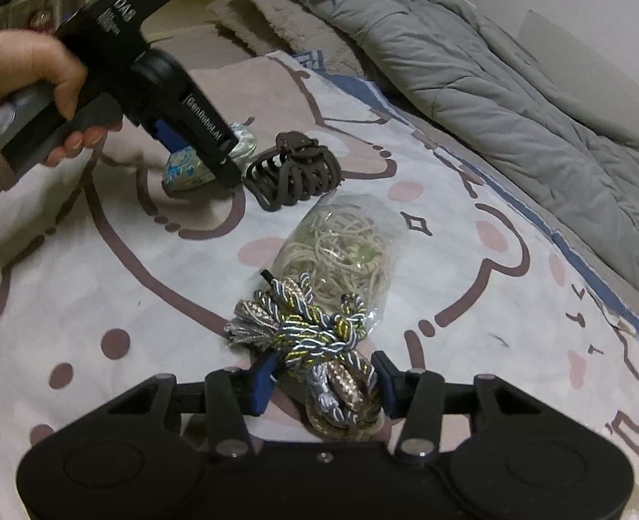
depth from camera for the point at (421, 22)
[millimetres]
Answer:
About 516 millimetres
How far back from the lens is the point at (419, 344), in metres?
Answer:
About 0.207 metres
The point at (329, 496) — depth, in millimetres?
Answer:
About 42 millimetres
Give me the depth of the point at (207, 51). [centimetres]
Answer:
About 56.5 centimetres
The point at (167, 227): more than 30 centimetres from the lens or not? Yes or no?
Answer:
No
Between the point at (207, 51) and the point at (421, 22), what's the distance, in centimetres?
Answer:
About 47.1 centimetres
